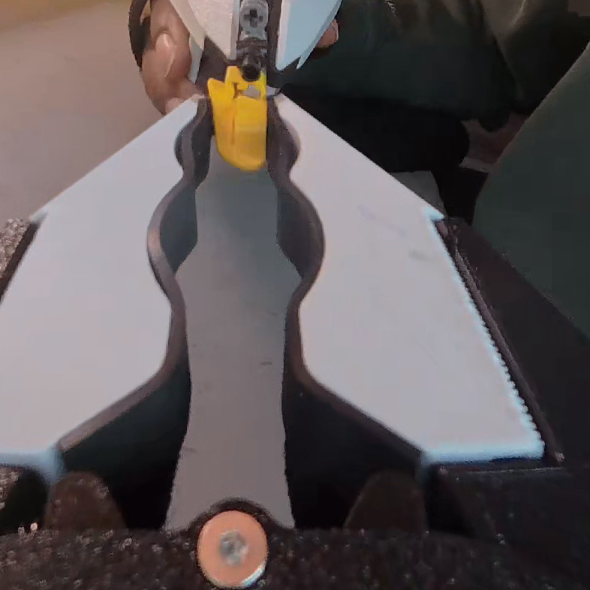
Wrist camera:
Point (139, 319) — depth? 8.0 cm.
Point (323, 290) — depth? 8.6 cm.
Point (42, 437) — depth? 6.8 cm.
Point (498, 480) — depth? 6.9 cm.
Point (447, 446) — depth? 7.1 cm.
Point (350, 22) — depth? 32.3 cm.
